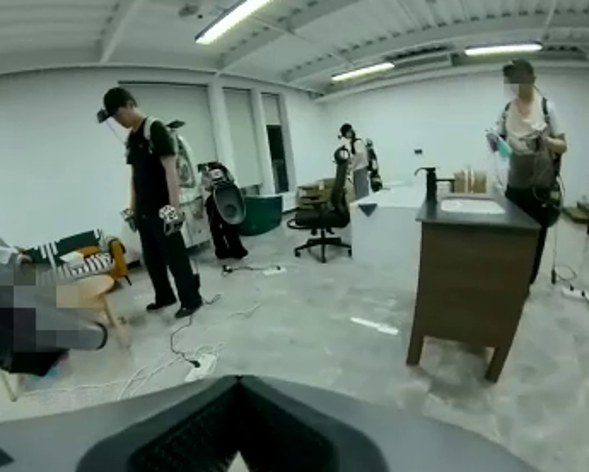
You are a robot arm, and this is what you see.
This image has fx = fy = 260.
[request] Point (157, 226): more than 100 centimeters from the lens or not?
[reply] Yes.
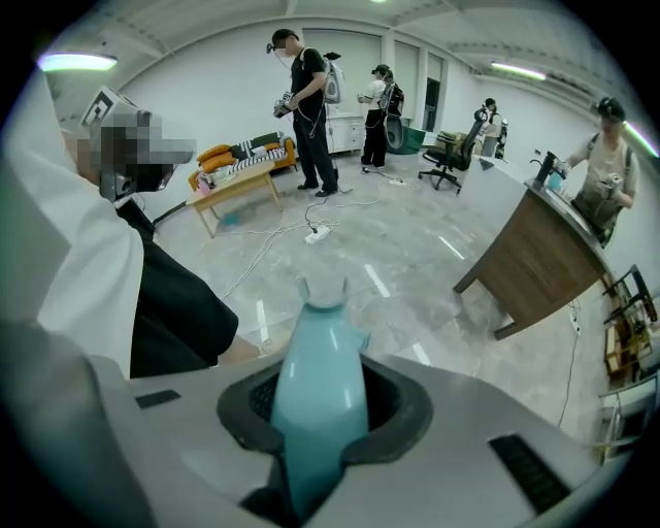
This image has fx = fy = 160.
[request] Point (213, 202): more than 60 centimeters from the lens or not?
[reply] Yes.
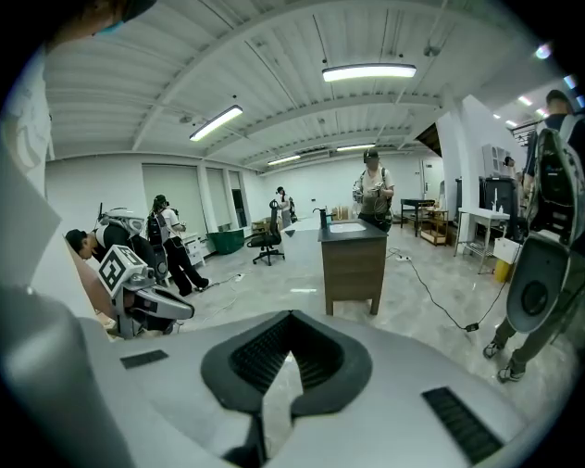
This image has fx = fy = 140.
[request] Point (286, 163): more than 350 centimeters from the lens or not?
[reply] Yes.
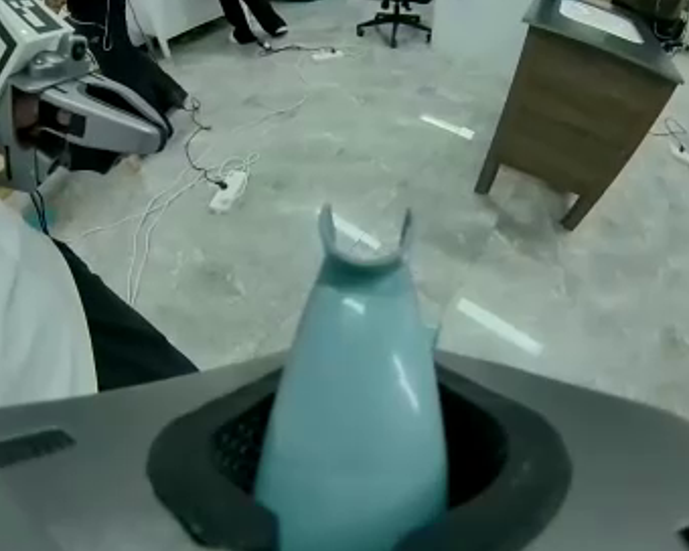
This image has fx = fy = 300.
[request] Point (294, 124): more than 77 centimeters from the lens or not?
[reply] Yes.
